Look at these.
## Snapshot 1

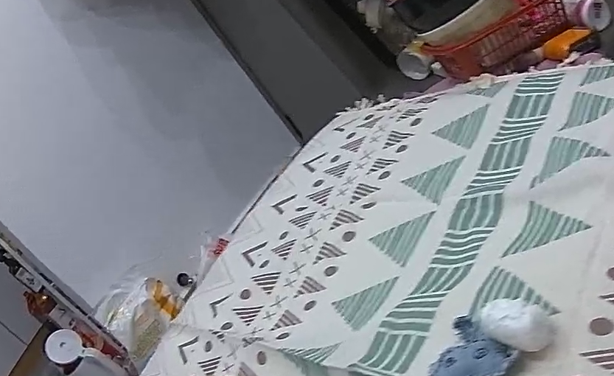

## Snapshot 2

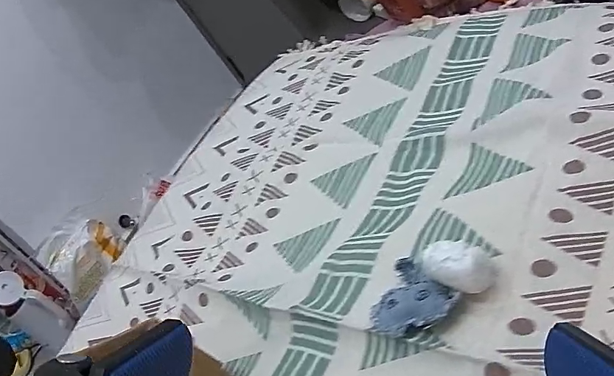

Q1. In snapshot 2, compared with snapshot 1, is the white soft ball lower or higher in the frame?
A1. higher

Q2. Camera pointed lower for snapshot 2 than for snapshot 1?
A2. yes

